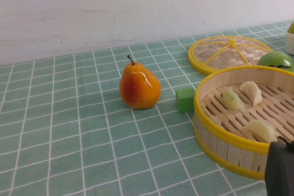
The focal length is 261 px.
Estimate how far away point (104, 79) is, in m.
0.60
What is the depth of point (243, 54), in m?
0.62
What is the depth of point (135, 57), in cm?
69.4
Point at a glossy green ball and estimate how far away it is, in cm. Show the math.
Pixel: (275, 62)
Edges: (261, 56), (293, 63)
Span in pixels = sqrt((293 - 261)**2 + (63 - 56)**2) = 33 px
Actual span ~ 6.4 cm
Depth = focal length * actual span / span in pixels = 261 * 6.4 / 33 = 50.6 cm
